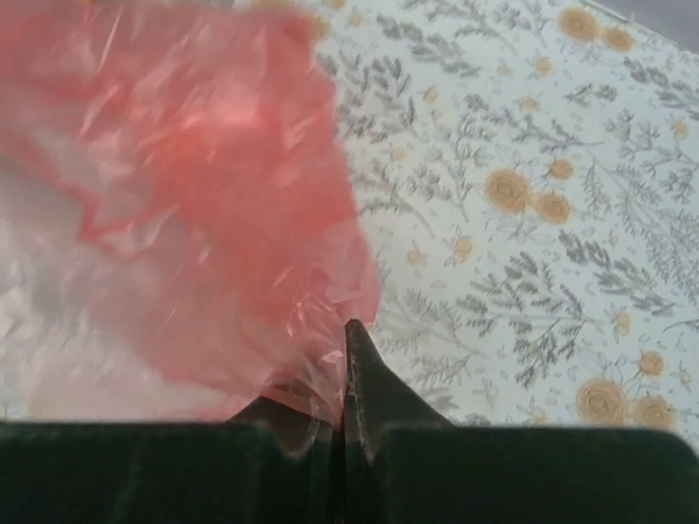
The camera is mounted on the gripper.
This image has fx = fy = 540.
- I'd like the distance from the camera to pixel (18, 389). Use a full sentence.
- Seen from the camera, pixel (18, 389) lies at a depth of 35.6 centimeters.
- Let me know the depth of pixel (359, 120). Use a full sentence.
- The picture puts pixel (359, 120) at a depth of 45.2 centimeters.
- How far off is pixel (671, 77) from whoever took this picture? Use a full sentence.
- The depth of pixel (671, 77) is 50.8 centimeters.
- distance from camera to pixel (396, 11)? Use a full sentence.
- Pixel (396, 11) sits 49.3 centimeters from the camera.
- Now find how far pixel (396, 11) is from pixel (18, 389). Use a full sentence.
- The 3D distance between pixel (18, 389) and pixel (396, 11) comes to 43.5 centimeters.
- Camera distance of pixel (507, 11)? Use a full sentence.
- Pixel (507, 11) lies at roughly 50.9 centimeters from the camera.
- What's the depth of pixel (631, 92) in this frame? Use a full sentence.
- Relative to the camera, pixel (631, 92) sits at a depth of 49.7 centimeters.
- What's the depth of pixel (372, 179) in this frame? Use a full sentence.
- Pixel (372, 179) sits 43.6 centimeters from the camera.
